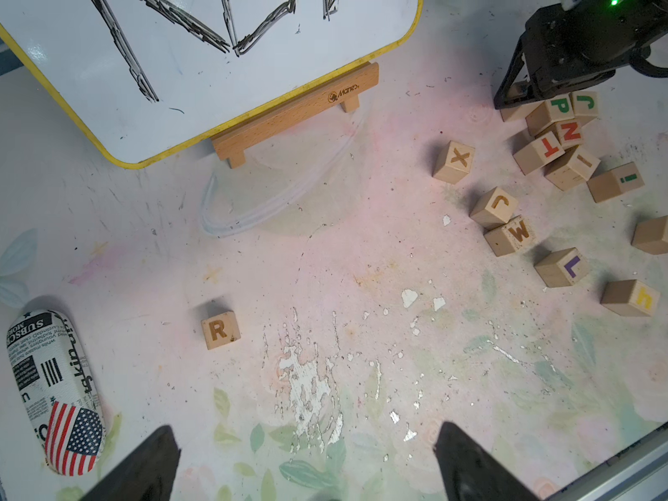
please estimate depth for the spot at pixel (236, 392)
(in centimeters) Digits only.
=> 29.2
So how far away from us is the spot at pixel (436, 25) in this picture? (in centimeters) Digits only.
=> 39.8
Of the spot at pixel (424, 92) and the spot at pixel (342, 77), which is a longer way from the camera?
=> spot at pixel (424, 92)
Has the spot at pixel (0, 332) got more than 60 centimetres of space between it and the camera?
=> No.
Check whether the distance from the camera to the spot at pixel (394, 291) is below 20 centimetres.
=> No.
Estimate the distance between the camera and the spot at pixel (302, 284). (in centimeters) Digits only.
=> 32.1
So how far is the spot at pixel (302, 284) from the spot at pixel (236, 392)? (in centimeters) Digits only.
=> 13.3
